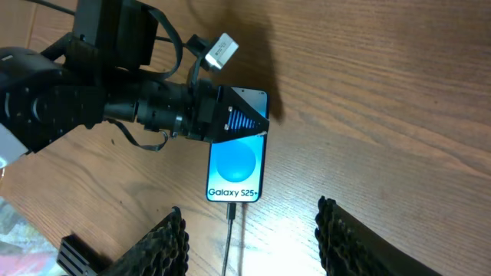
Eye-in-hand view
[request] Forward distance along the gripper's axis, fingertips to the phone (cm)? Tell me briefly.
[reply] 21.0 centimeters from the fingertips.
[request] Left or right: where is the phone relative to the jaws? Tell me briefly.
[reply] I'd say left.
